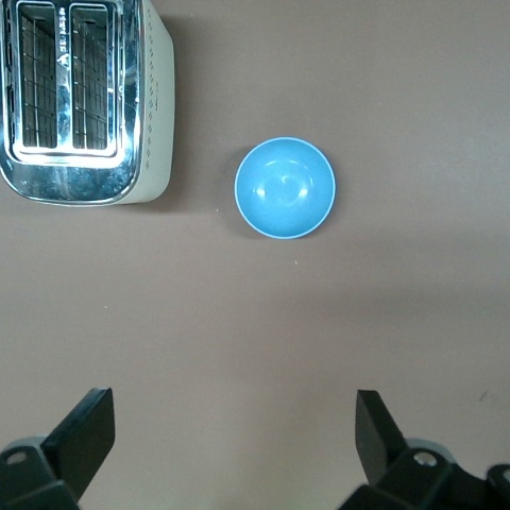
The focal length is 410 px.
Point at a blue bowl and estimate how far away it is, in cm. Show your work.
Pixel: (284, 190)
Edges: (285, 137), (285, 238)
Apparent size = 238 - 137 = 101 px
Actual size ≈ 13.8 cm
Depth = focal length * actual size / apparent size = 410 * 13.8 / 101 = 56.0 cm
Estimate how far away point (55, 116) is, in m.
0.444
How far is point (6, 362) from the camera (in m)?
0.645
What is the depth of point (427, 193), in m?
0.607
